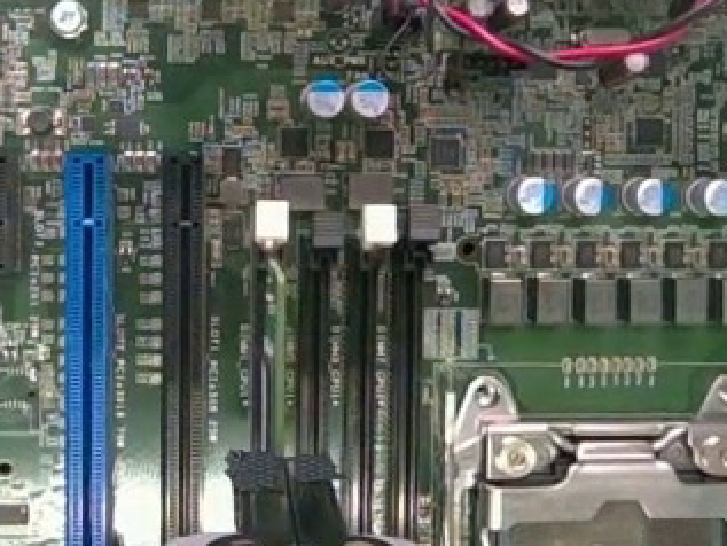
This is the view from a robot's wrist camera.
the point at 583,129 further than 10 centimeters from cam Yes
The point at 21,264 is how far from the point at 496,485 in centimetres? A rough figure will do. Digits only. 12
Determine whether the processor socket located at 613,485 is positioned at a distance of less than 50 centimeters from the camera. Yes
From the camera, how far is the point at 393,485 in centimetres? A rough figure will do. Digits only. 21
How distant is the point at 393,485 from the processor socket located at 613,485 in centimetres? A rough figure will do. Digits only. 5
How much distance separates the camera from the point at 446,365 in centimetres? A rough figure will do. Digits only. 21
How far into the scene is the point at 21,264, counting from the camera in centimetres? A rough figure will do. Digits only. 19
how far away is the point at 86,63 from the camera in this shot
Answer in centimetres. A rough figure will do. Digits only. 19
